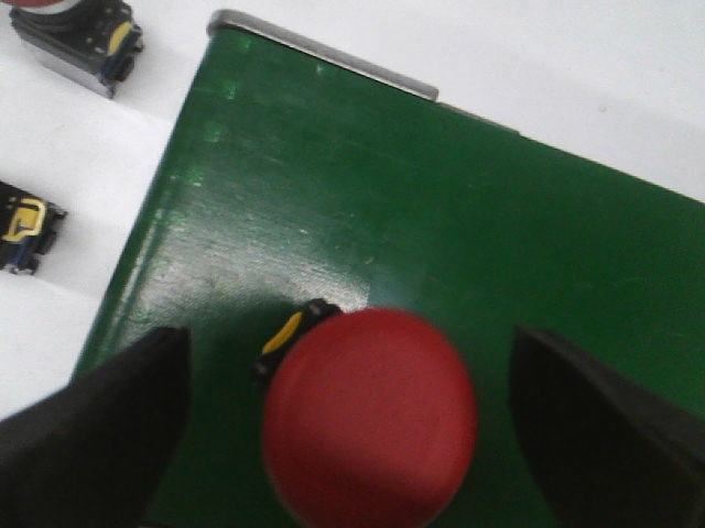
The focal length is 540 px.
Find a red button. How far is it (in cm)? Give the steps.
Pixel: (370, 409)
Opposite edges: (264, 418), (476, 418)
Size in the image = 476 - 264 = 212 px
True size ≈ 4.2 cm
Distance from the camera = focal length · true size / size in the image = 540 · 4.2 / 212 = 10.7 cm
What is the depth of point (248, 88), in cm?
17.2
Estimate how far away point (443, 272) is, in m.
0.17
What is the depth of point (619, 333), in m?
0.18
